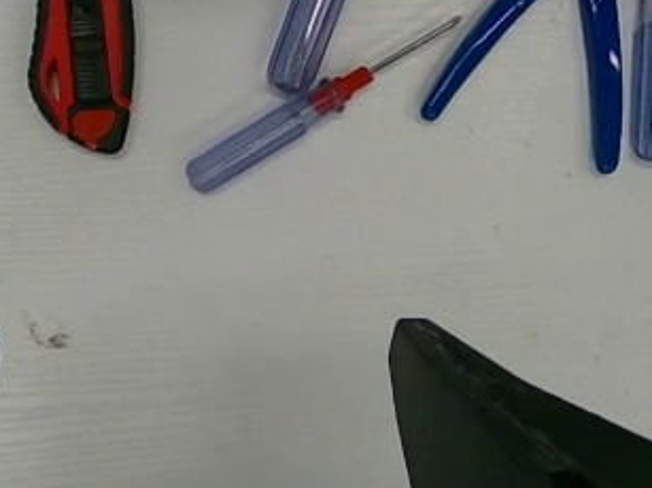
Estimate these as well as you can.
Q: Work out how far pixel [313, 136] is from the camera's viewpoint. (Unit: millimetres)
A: 346 mm.
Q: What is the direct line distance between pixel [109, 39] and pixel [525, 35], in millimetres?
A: 175 mm.
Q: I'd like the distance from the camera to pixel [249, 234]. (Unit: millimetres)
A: 347 mm.
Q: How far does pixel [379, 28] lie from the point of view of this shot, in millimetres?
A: 344 mm.
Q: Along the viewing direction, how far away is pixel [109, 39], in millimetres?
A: 301 mm.
